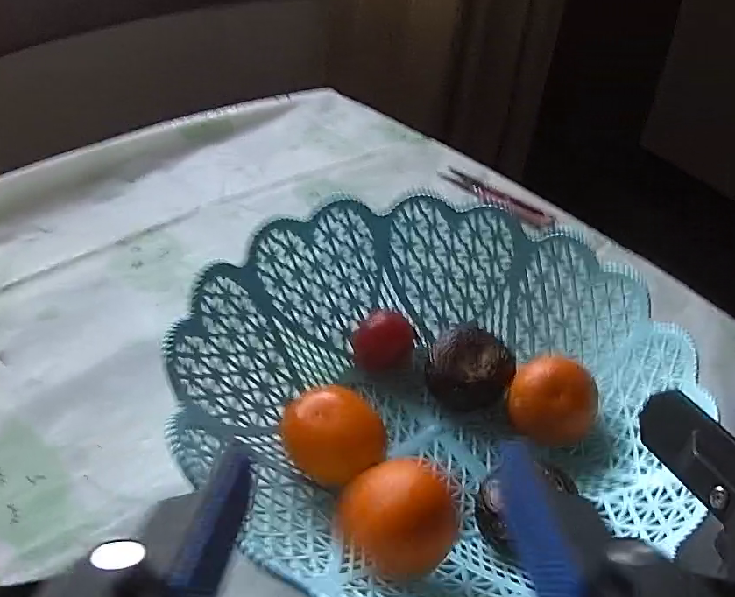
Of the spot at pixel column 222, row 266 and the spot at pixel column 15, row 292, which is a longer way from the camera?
The spot at pixel column 15, row 292.

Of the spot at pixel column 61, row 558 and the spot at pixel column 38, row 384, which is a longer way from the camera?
The spot at pixel column 38, row 384.

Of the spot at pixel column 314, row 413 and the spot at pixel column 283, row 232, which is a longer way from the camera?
The spot at pixel column 283, row 232.

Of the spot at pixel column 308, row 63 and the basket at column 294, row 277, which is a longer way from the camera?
The spot at pixel column 308, row 63.

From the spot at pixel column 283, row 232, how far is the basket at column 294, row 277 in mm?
21 mm.

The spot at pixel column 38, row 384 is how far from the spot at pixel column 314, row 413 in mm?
145 mm.

